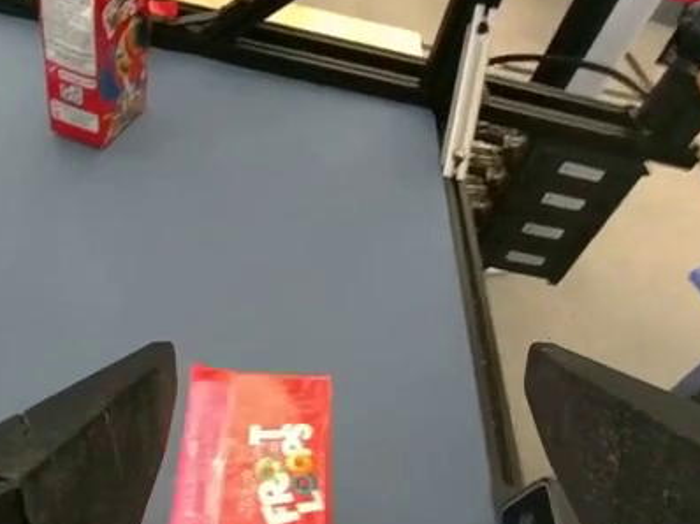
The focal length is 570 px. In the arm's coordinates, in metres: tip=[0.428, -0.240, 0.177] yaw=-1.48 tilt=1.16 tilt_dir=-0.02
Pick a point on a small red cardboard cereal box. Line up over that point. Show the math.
Small red cardboard cereal box: pixel (252, 516)
Spot straight below the gripper: (289, 491)
Error right in the image ≈ -0.010 m
Error up in the image ≈ -0.007 m
Image right, in the arm's axes = (cos(yaw), sin(yaw)) = (cos(-1.48), sin(-1.48)) = (0.091, -0.996)
Image up, in the arm's axes = (-sin(yaw), cos(yaw)) = (0.996, 0.091)
Move = error right * image right + error up * image up = -0.010 * (0.091, -0.996) + (-0.007) * (0.996, 0.091) = (-0.008, 0.009) m
Target = tip + move = (0.428, -0.240) + (-0.008, 0.009) = (0.420, -0.231) m
Distance to move = sqrt((-0.008)^2 + 0.009^2) = 0.012 m
Lined up before moving (within 0.02 m)? 0.012 < 0.02, so yes
